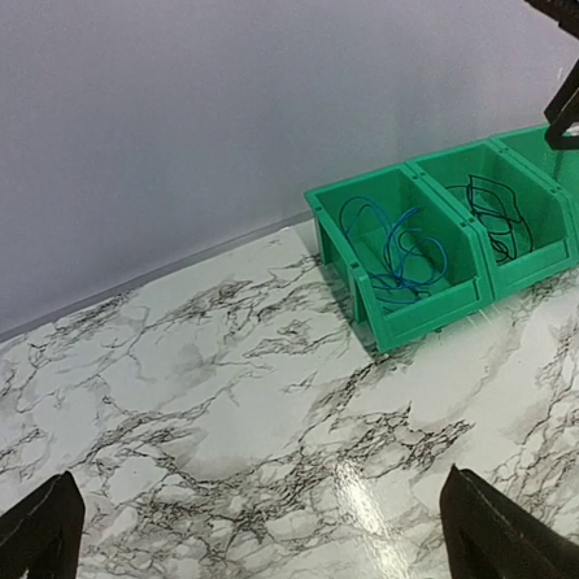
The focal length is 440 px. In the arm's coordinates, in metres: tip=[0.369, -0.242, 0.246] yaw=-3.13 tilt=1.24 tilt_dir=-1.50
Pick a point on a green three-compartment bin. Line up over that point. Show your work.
Green three-compartment bin: pixel (570, 199)
Spot straight below the gripper: below the image
Error right in the image ≈ 0.291 m
Error up in the image ≈ 0.281 m
Image right, in the arm's axes = (cos(yaw), sin(yaw)) = (cos(-3.13), sin(-3.13)) = (-1.000, -0.012)
Image up, in the arm's axes = (-sin(yaw), cos(yaw)) = (0.012, -1.000)
Move = error right × image right + error up × image up = 0.291 × (-1.000, -0.012) + 0.281 × (0.012, -1.000) = (-0.288, -0.284) m
Target = tip + move = (0.369, -0.242) + (-0.288, -0.284) = (0.081, -0.526) m
Length of the move = √((-0.288)² + (-0.284)²) = 0.404 m
Lined up before moving (within 0.02 m)? 0.404 ≥ 0.02, so no
